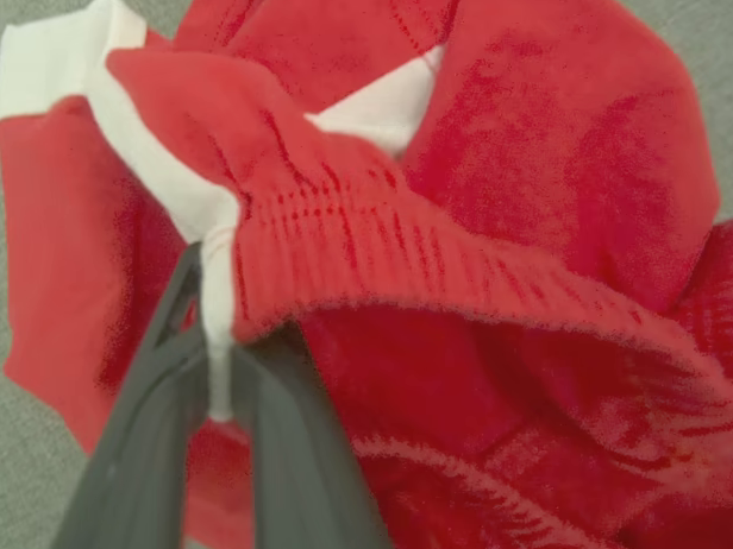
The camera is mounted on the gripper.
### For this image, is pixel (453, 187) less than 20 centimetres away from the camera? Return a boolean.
true

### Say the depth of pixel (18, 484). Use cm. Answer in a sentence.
Along the camera's viewing axis, pixel (18, 484) is 15.0 centimetres out.

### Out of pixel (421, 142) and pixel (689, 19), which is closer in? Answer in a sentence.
Of pixel (421, 142) and pixel (689, 19), the lower depth value goes to pixel (421, 142).

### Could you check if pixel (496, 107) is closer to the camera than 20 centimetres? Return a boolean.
true

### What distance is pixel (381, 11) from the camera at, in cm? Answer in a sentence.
From where the picture was taken, pixel (381, 11) is about 13.3 centimetres away.

